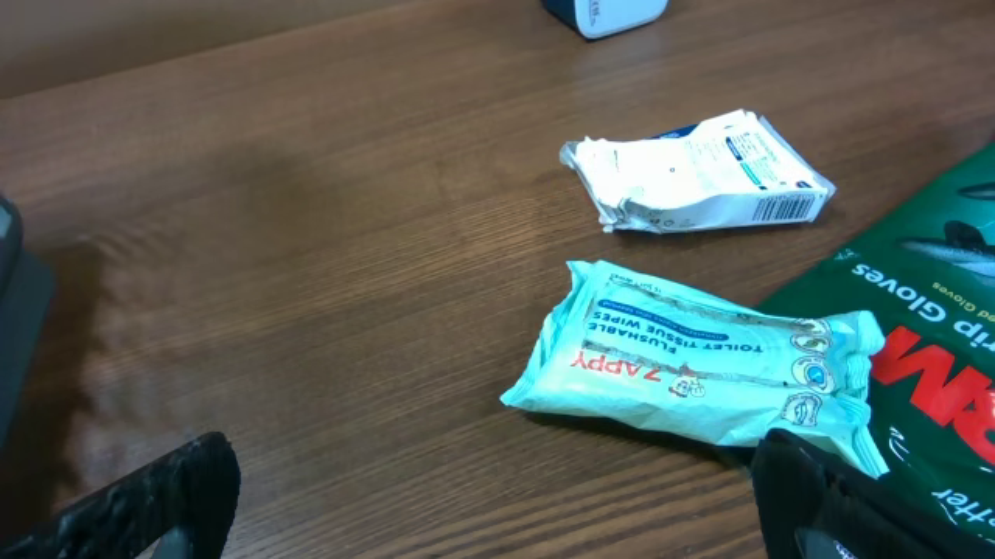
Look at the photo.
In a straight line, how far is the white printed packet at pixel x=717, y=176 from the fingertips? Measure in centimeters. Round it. roughly 22 centimeters
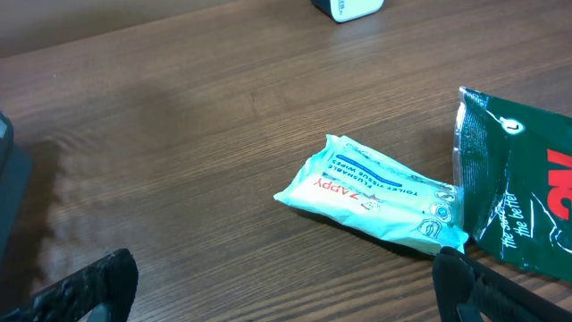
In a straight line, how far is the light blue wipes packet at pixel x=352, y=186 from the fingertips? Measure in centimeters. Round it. roughly 11 centimeters
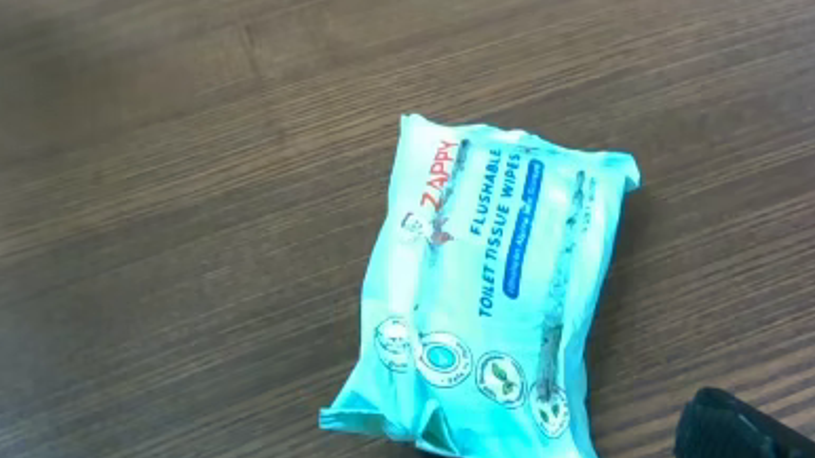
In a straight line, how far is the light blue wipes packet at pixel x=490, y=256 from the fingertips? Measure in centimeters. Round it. roughly 11 centimeters
